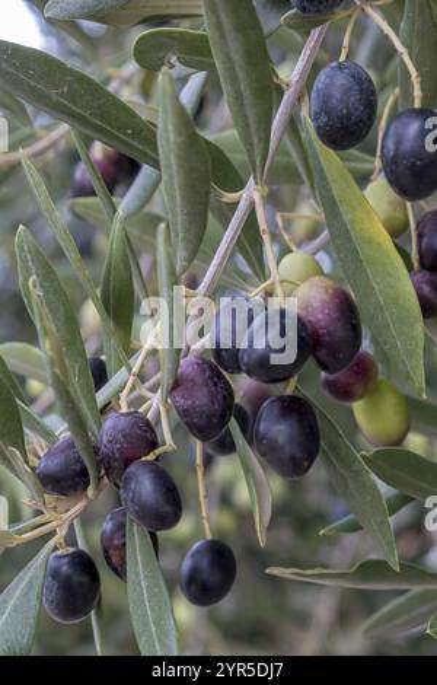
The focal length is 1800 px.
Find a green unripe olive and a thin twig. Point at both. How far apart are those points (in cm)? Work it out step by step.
Green unripe olive: pixel (383, 416), depth ≈ 45.0 cm
Thin twig: pixel (203, 488), depth ≈ 40.4 cm
Difference across the image ≈ 4.7 cm
Depth difference = 45.0 - 40.4 = 4.6 cm
Total distance = √(difference across the image² + depth difference²) = √(4.7² + 4.6²) = 6.6 cm
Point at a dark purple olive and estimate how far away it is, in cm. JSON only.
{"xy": [329, 322], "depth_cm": 37.7}
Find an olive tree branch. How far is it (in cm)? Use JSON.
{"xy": [271, 156], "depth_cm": 39.5}
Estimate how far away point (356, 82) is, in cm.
38.2
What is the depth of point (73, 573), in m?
0.388
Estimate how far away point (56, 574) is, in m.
0.389
